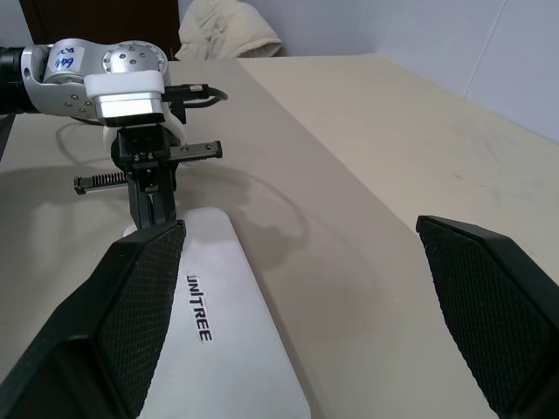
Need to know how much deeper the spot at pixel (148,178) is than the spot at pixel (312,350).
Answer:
4 cm.
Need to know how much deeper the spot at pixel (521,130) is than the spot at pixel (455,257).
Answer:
52 cm.
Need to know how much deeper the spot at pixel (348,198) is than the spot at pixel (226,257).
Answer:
10 cm.
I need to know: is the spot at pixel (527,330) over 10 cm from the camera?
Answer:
No.
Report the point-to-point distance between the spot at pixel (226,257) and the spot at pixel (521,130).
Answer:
59 cm.
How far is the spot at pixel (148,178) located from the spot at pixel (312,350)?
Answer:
18 cm.
